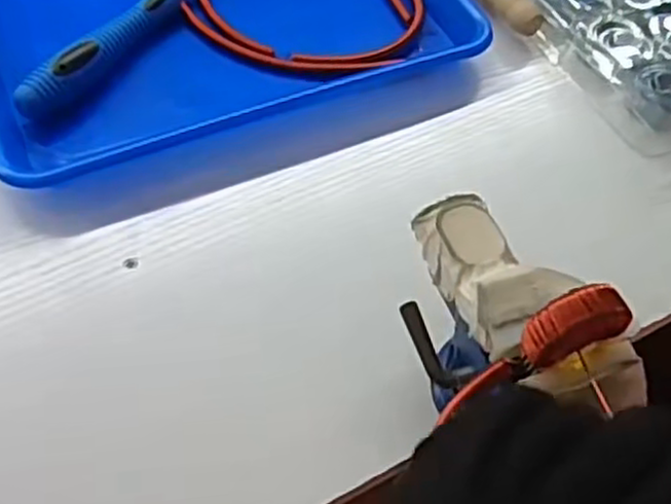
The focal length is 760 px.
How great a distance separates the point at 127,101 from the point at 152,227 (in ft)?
0.309

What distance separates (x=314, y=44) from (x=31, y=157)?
20.4 cm

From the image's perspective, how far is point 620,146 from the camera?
494 mm

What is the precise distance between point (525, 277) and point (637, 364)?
0.190 feet

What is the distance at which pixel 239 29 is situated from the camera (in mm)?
541

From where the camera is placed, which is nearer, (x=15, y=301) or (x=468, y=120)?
(x=15, y=301)

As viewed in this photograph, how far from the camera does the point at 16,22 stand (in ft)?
1.904

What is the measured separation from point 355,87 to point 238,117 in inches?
3.26

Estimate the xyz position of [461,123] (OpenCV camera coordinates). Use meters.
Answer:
(0.084, -0.085, 0.496)

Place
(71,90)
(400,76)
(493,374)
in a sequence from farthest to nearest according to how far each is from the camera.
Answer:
1. (400,76)
2. (71,90)
3. (493,374)

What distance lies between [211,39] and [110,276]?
189mm

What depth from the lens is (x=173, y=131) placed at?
1.617 feet

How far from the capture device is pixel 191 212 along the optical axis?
45.8cm

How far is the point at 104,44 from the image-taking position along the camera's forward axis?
0.494 metres

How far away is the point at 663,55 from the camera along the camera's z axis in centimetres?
52.0

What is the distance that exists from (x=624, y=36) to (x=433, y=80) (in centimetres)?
13.8

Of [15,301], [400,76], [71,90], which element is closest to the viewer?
[15,301]

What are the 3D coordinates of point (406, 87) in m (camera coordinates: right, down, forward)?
(0.050, -0.115, 0.530)

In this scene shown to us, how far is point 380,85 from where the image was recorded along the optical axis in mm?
526

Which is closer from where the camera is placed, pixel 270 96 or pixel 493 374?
pixel 493 374

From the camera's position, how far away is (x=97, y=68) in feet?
1.591

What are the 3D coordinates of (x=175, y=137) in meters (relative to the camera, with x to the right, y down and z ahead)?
(-0.103, -0.074, 0.493)

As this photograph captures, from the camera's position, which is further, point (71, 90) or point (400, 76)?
point (400, 76)
